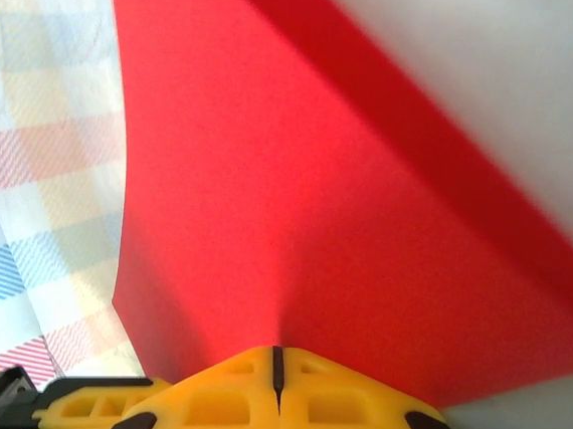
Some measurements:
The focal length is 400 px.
For this image, determine the depth of the plaid wall near 27,159. Roughly is fine.
Answer: 26cm
What is the depth value of point 11,307? Roughly is fine.
Answer: 63cm
How far is point 113,160 from where the picture was taken? Roughly is fine.
Answer: 14cm
